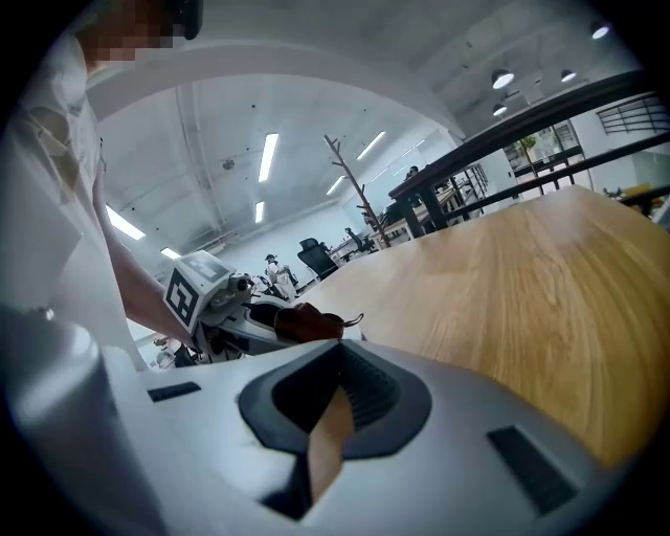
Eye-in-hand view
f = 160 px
[request] What's the depth of the spot at pixel <210, 249> in this frame? [meters]
[reply] About 4.25 m.
[request] What distance is the spot at pixel <296, 334> from the camera at? [meters]
[reply] Approximately 0.17 m.
[request] Is the spot at pixel <375, 261> more in the foreground than the spot at pixel <426, 126>? Yes or no?
[reply] yes
[request] Depth estimate for the spot at pixel <446, 254>, please. [meters]
[reply] Roughly 0.37 m from the viewpoint.
[request] Find the distance between the spot at pixel <241, 172> and the camera. [meters]
[reply] Looks like 3.07 m.
[request] What is the distance between the spot at pixel <426, 126> and the spot at pixel <296, 334>, measured point to point? [meters]
[reply] Estimated: 5.76 m.
